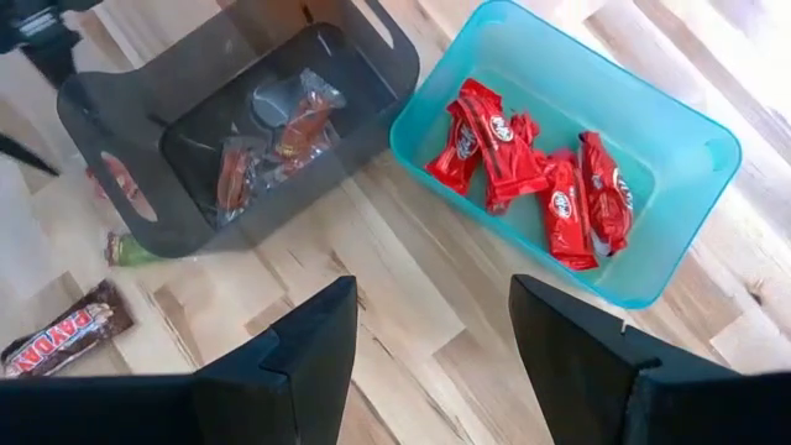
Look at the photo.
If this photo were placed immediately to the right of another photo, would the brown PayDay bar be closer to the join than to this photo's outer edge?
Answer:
yes
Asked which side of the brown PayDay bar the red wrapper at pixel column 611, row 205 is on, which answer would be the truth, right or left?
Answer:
right
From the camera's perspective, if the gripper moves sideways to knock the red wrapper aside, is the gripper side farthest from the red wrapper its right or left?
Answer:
left
